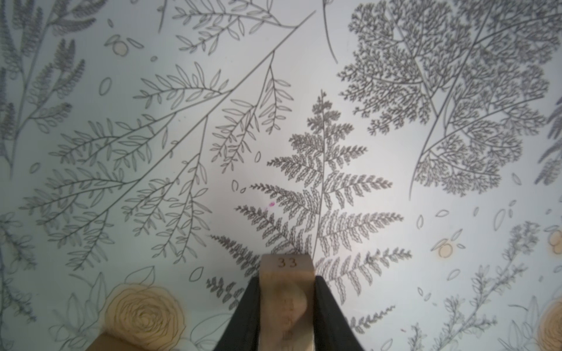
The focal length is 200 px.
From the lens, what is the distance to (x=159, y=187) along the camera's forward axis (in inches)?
3.61

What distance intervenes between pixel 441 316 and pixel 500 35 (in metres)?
0.14

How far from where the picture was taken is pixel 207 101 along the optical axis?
0.09 metres

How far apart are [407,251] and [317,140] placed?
0.07 m

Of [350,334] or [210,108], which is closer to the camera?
[350,334]

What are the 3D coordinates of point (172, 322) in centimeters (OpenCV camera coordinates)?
(-5.6, 7.1, 10.0)

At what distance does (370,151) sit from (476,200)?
0.06m

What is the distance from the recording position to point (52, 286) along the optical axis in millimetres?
94

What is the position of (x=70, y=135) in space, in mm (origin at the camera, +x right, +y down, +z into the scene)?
(-94, -16, 87)

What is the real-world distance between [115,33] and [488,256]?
0.21 meters

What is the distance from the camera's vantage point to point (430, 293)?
0.11m

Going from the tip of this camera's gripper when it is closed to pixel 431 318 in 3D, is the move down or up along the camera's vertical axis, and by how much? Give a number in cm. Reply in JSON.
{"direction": "down", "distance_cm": 2.4}

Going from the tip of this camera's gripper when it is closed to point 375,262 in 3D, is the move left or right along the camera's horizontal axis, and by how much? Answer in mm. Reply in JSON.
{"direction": "right", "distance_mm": 47}

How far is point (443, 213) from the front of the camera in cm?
10.1

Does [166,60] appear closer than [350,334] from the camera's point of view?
No

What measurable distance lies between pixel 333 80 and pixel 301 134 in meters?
0.03

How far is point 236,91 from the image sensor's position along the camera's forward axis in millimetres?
88

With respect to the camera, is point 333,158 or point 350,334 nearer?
point 350,334

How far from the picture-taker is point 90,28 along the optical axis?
8.2 cm

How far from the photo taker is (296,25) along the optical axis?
87 mm

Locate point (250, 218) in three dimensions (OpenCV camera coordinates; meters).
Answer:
(-0.016, 0.020, 0.096)

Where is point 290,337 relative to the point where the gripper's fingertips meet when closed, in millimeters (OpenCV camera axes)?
(3, 17, -8)

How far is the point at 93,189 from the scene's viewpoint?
9.0cm

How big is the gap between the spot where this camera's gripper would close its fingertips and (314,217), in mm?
34
